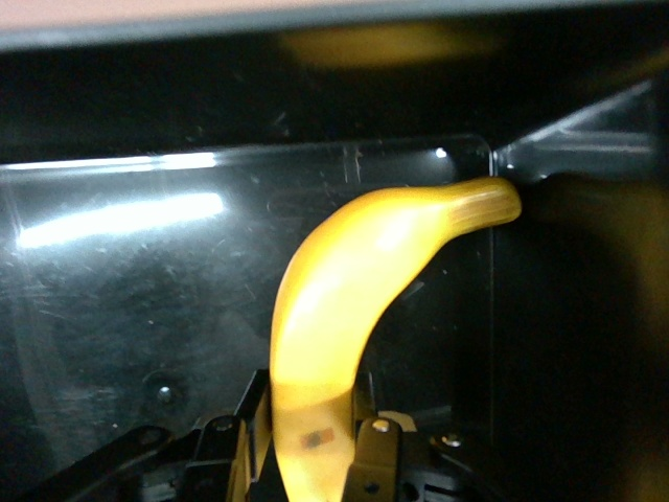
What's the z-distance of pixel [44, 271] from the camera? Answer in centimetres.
Roughly 18.2cm.

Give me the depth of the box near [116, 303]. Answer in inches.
Roughly 7.2in.

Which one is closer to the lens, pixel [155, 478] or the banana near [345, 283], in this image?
Pixel [155, 478].

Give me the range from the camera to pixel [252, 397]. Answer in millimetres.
Roughly 139mm.

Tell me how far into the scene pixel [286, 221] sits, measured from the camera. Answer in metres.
Roughly 0.175m.

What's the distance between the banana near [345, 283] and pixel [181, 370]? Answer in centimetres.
Roughly 10.2cm.

